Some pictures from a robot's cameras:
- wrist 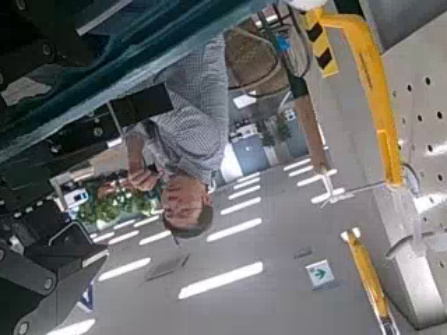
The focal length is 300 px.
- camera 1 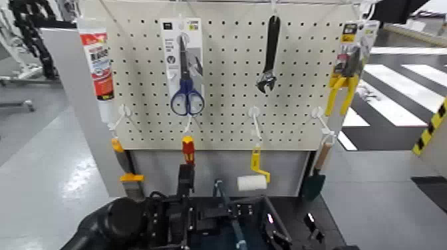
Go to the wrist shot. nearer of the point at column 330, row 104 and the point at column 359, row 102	The point at column 359, row 102
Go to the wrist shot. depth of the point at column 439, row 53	0.21 meters
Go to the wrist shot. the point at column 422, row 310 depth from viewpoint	1.93 meters
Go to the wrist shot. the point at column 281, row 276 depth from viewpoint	3.24 meters
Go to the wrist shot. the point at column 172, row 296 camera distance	3.70 meters
